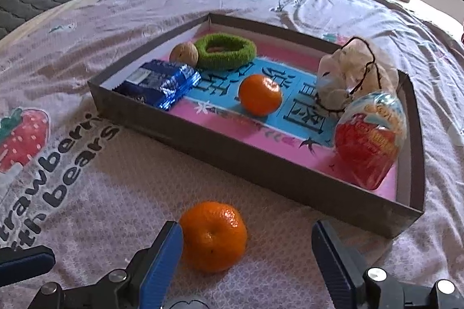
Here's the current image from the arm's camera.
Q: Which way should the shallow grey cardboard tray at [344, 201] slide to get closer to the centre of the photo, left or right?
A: left
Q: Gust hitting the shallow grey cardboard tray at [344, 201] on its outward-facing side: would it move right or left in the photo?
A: left
